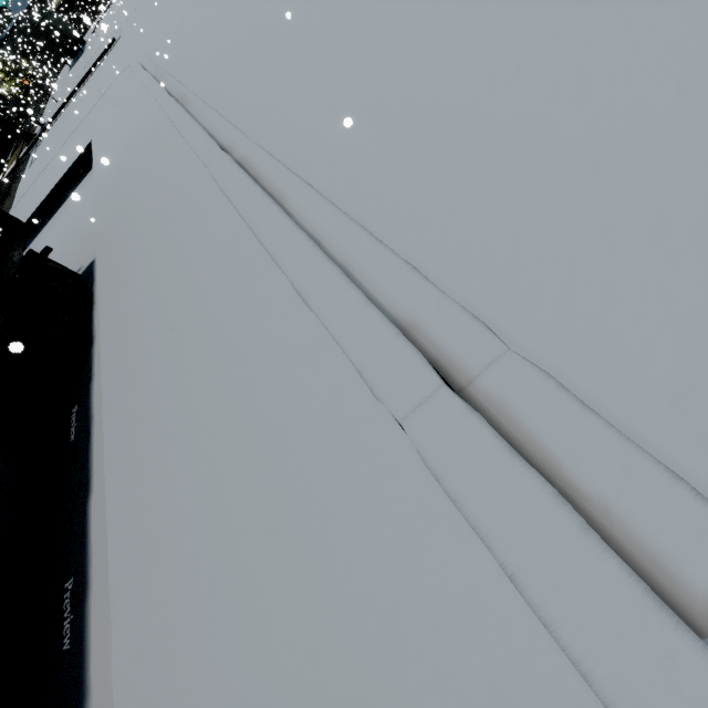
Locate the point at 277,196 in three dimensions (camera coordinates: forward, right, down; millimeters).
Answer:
(4031, -876, -1795)

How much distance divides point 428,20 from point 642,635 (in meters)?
5.46

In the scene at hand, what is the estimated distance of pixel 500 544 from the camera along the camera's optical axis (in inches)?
57.7

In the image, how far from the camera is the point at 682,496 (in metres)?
1.40

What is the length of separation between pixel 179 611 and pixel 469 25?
18.1ft

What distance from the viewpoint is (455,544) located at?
1.57 meters

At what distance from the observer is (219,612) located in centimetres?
207

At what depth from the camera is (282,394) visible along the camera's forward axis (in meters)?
2.49

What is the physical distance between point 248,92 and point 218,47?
4085 millimetres

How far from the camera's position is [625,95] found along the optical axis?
2318 mm

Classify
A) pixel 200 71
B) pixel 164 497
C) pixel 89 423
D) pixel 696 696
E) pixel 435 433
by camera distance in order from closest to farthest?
pixel 696 696
pixel 435 433
pixel 164 497
pixel 89 423
pixel 200 71

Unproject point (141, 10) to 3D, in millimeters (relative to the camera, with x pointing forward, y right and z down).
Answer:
(24578, -14785, -23848)

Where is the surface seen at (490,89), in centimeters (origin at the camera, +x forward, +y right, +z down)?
(303, 117, -226)

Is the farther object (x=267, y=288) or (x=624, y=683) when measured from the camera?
(x=267, y=288)

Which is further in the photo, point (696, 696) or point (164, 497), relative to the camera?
point (164, 497)

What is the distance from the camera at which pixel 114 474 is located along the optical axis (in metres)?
3.21

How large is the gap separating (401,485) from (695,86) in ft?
9.46

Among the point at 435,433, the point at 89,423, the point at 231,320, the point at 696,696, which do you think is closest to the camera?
the point at 696,696

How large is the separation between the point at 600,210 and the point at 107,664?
5.05 meters

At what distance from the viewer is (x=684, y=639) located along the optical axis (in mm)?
1114

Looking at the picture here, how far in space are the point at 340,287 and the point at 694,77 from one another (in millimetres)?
2477

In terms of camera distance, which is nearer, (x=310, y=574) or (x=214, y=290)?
(x=310, y=574)

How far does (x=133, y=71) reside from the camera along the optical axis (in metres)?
12.8
